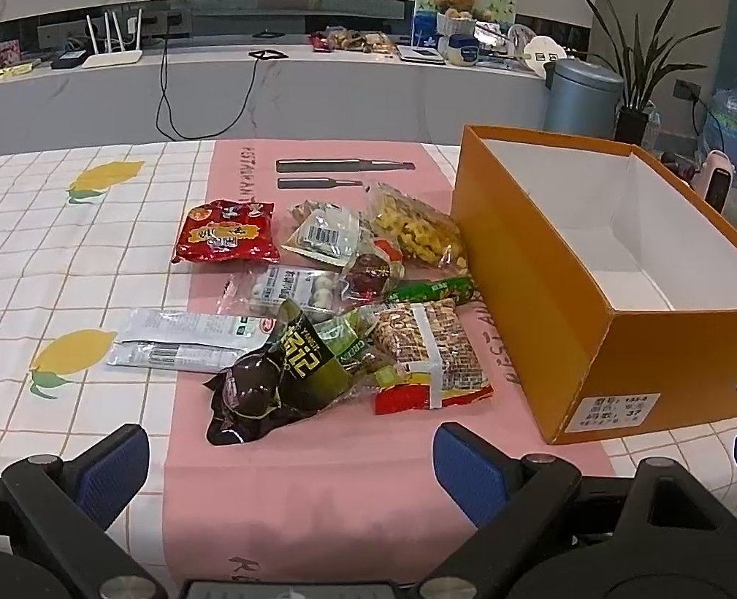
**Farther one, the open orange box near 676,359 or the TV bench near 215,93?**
the TV bench

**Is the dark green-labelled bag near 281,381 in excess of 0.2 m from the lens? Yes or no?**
yes

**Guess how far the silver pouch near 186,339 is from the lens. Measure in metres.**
0.373 m

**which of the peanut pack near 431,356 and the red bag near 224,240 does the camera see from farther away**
the red bag

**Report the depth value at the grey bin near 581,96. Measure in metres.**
1.527 m

